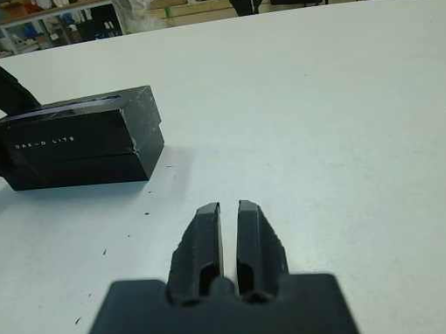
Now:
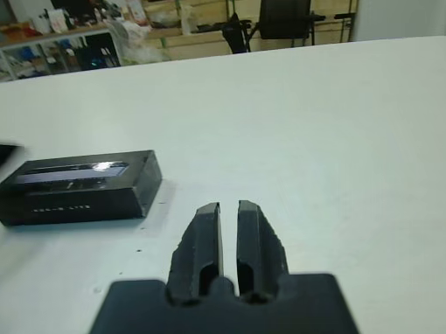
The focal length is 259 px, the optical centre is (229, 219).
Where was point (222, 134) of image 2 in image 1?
[229, 97]
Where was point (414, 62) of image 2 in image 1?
[435, 19]
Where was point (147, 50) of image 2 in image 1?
[151, 21]
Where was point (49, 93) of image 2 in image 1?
[51, 64]
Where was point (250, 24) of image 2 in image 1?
out of view
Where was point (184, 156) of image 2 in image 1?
[190, 120]
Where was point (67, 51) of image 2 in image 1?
[70, 26]
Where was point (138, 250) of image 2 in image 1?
[146, 213]
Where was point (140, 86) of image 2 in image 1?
[143, 53]
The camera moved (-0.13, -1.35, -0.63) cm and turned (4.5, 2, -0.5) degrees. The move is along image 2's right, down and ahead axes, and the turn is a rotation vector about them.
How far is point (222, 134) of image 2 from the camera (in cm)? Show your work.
In image 1: (229, 97)
Lens distortion: small
Corrected for the turn = (229, 97) rotated by (-4.5, -2, 0.5) degrees = (221, 121)
Parallax in y = 121 - 134 = -13 px
Pixels from centre = 121 - 219 = -98 px
Depth = (focal length * move down - pixels from centre * move ahead) / parallax = (259 * (-1.35) - (-98) * (-0.63)) / (-13) = (-349.65 - 61.74) / (-13) = -411.39 / (-13) = 31.6 cm
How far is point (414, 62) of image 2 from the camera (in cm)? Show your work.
In image 1: (435, 19)
Lens distortion: too large to triangulate
Estimated depth: about 42.8 cm
